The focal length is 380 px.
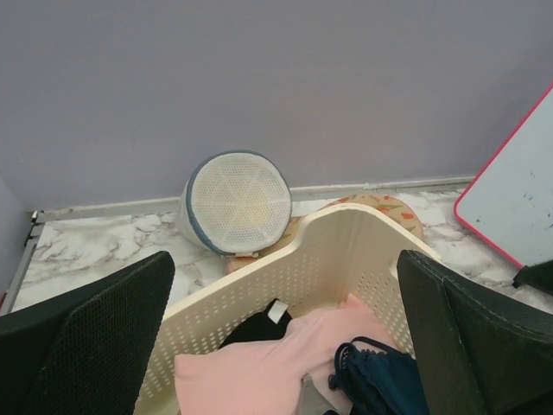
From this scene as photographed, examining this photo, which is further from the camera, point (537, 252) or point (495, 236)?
point (495, 236)

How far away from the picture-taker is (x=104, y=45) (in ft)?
1.638

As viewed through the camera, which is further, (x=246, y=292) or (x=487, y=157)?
(x=487, y=157)

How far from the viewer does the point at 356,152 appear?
2.243 ft

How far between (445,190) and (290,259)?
457 mm

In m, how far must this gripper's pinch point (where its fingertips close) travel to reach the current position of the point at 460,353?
0.075

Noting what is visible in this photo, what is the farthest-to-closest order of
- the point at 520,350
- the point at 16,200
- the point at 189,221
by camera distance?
the point at 16,200
the point at 189,221
the point at 520,350

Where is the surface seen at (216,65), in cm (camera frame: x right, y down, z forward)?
(-8.4, -20.0, 53.6)

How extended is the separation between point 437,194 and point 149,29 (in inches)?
22.29

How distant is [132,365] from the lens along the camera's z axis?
0.374ft

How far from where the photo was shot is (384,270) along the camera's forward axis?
43.0 cm

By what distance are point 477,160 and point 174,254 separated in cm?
61.6

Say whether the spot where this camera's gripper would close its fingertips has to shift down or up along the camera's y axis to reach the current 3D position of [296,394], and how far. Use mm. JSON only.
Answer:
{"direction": "down", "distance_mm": 161}

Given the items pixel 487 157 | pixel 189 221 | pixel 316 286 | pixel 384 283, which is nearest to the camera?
pixel 384 283

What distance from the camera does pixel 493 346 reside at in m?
0.074

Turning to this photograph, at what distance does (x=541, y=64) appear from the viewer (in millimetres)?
601

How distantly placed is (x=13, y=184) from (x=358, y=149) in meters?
0.581

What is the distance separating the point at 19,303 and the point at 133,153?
0.270 m

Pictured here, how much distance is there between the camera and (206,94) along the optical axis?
565 millimetres

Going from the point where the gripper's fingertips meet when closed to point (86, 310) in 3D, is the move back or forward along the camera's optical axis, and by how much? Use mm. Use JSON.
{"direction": "back", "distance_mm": 58}

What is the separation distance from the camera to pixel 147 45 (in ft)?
1.662

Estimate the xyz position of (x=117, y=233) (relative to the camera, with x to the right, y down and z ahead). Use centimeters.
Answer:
(-25.9, 4.2, 63.2)

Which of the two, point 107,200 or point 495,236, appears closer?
point 495,236

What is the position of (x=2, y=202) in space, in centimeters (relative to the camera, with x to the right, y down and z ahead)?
(-42.7, -0.7, 61.2)

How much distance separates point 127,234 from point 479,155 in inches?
26.80

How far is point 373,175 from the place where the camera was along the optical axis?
0.730m

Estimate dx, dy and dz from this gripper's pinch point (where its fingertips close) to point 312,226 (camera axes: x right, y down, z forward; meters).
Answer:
(0.036, 0.000, 0.255)
